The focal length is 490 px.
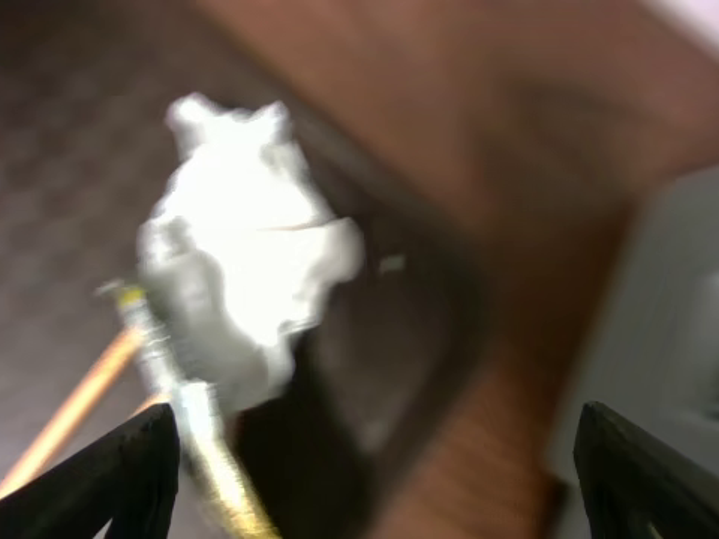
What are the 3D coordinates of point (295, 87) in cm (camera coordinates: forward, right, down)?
(22.4, -2.9, -8.3)

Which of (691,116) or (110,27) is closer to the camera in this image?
(110,27)

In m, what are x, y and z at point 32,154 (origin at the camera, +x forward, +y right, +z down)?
(0.198, -0.130, -0.046)

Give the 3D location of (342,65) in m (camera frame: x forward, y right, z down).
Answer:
(0.230, -0.008, -0.097)

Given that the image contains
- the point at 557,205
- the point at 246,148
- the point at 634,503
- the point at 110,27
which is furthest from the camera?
the point at 557,205

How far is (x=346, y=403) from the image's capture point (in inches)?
8.17

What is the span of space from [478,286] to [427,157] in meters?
0.066

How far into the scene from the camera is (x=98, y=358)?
19.3 centimetres

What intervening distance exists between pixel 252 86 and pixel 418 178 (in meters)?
0.086

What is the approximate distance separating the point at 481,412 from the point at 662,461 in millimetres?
157

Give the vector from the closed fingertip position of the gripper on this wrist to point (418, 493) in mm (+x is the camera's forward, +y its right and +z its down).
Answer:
(114, 21, 63)

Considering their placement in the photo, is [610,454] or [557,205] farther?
[557,205]

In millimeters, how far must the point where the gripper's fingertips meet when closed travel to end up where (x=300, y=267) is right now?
92

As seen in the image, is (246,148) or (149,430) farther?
(246,148)

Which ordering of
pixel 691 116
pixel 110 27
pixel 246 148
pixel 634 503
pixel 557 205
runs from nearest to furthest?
1. pixel 634 503
2. pixel 246 148
3. pixel 110 27
4. pixel 557 205
5. pixel 691 116

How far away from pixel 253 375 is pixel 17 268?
0.102 metres

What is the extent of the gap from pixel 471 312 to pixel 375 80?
119 mm

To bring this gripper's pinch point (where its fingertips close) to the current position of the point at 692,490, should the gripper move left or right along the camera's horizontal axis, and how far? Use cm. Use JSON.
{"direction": "right", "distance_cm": 3.8}

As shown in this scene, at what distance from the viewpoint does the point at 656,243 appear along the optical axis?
239mm

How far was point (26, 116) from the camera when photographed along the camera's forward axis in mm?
200

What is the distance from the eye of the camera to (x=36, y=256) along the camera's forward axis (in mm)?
193

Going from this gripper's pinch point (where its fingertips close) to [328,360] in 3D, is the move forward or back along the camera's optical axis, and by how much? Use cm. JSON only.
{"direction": "forward", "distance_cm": 11.4}

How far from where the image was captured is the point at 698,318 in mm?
190

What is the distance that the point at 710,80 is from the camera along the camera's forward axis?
27.2 centimetres

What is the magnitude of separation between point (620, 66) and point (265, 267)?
0.228 m

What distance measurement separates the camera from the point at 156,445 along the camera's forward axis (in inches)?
3.38

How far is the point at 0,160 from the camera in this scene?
0.196 metres
